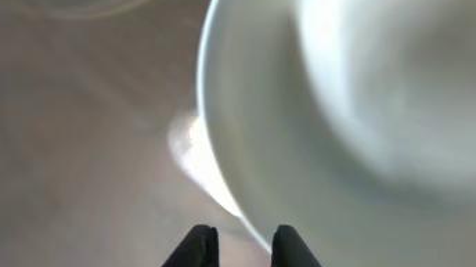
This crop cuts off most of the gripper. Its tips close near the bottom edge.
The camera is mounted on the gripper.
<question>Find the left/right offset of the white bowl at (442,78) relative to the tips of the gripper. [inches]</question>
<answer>right: 3 inches</answer>
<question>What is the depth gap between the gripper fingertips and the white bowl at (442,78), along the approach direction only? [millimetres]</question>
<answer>82 millimetres</answer>
